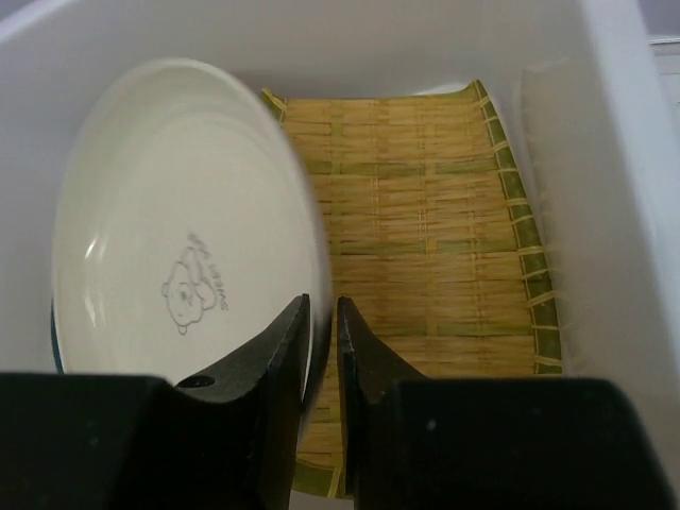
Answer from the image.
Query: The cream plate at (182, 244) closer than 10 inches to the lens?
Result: Yep.
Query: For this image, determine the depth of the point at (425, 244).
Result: ~9.1 inches.
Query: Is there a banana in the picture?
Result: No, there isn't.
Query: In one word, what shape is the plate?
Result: Round
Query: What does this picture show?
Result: A black gripper holds a pale plate with a small bear drawing over a woven mat inside a white bin.
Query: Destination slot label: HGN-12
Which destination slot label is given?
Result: HGN-12
